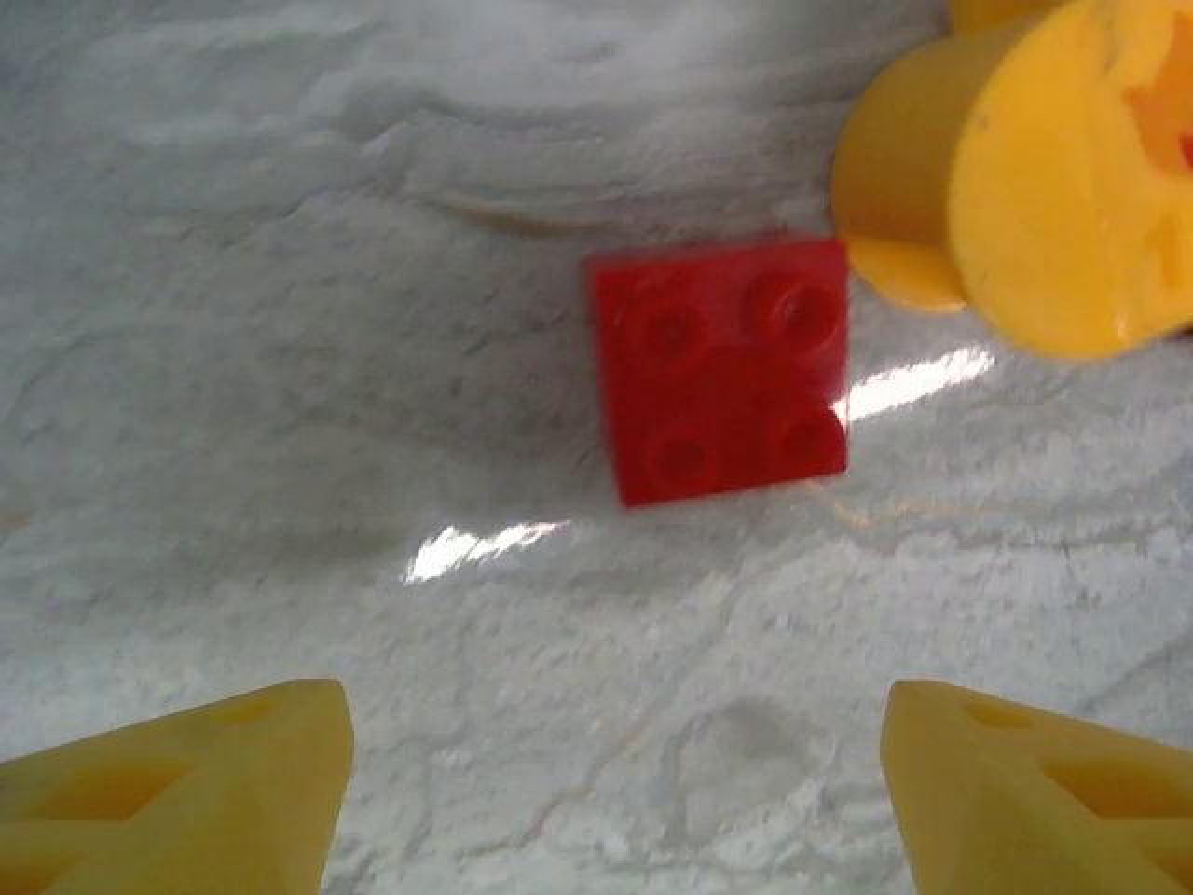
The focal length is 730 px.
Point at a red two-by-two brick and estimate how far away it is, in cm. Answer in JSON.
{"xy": [718, 368], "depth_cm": 9.2}
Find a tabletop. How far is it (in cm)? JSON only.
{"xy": [280, 280], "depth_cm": 10.0}
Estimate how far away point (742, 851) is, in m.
0.149
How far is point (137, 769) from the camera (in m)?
0.071
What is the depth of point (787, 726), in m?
0.139
